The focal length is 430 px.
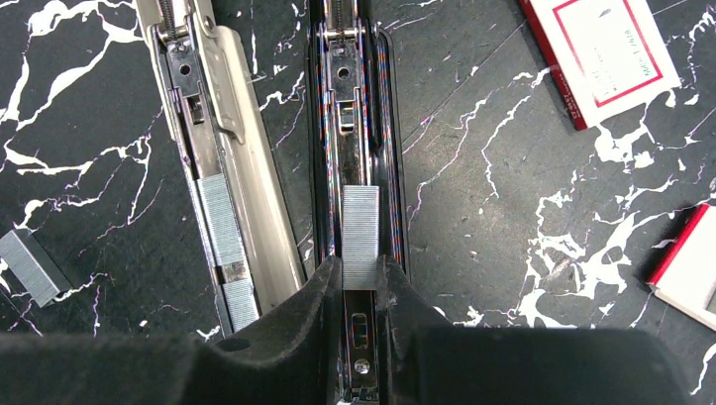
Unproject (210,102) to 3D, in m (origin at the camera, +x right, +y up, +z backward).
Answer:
(-0.055, 0.037, -0.163)

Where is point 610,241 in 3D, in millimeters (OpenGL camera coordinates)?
(106, -16, -173)

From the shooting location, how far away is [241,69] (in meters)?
0.183

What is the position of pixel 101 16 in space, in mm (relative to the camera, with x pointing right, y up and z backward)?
(-114, 83, -199)

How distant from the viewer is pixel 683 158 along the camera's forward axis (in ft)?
0.553

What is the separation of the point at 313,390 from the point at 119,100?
177 millimetres

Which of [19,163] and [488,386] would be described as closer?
[488,386]

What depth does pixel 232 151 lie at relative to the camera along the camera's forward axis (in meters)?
0.174

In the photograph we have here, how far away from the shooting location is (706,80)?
0.167 meters

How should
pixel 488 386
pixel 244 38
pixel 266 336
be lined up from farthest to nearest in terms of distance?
pixel 244 38 > pixel 266 336 > pixel 488 386

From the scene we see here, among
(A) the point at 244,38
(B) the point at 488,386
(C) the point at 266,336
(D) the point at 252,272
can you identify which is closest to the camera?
(B) the point at 488,386

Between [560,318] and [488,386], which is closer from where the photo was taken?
[488,386]

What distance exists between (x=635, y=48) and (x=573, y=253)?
0.084 meters

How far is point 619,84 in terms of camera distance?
161mm

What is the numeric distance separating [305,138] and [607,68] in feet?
0.409

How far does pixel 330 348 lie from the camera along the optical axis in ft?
0.323

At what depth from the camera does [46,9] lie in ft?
0.664

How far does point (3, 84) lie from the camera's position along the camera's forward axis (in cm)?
20.6

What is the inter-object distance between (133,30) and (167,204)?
7.9 cm

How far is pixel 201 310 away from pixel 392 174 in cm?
10.8

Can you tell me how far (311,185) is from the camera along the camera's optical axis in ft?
0.592

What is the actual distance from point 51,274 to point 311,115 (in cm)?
14.0

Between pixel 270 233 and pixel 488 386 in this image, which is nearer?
pixel 488 386
